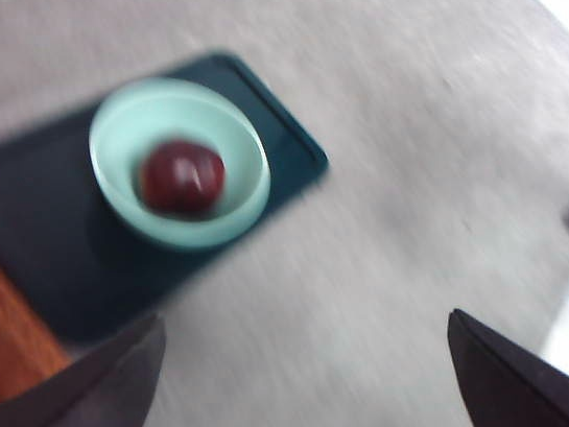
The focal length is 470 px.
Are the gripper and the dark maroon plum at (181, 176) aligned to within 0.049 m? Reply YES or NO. NO.
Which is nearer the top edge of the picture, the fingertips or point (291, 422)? The fingertips.
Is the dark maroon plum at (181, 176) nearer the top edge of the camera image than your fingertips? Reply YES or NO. YES.
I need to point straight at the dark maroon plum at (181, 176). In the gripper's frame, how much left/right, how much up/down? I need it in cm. Left by 9.4 cm, down by 2.6 cm.
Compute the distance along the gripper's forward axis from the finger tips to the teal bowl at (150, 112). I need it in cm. 26.6 cm.
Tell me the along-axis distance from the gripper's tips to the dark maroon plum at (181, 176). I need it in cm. 22.8 cm.
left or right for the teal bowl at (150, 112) Left.
